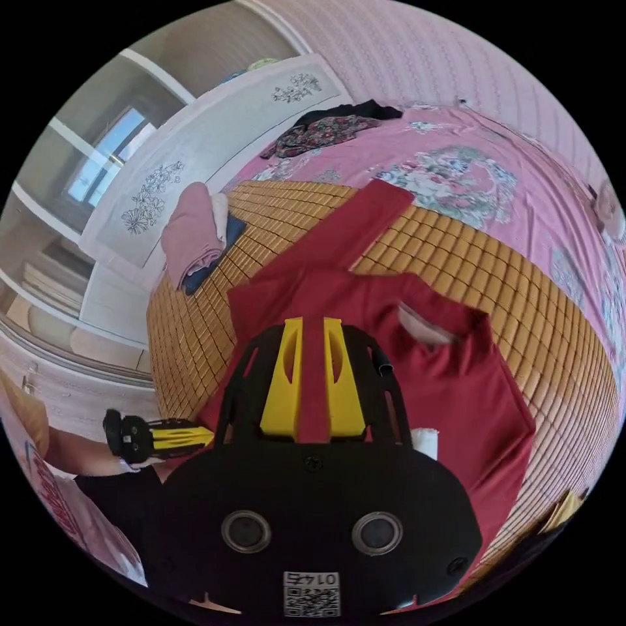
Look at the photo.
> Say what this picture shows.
It shows a wide fisheye view of a black and yellow gripper over a red top laid out on a bed with a woven mat.
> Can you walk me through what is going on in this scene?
A red long-sleeved top is spread out on a tan woven mat on a bed, with a black and yellow gripper in front of it. A second similar gripper is near a person's arm on the left, and a small stack of folded clothes sits at the mat's edge. A pink floral sheet, another dark garment and a glass-fronted cabinet are in the background.
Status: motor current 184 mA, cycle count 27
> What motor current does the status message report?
The motor current is 184 mA.
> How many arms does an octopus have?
Eight arms
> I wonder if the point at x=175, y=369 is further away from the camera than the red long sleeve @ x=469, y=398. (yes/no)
Yes
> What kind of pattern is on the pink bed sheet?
It has a floral pattern.
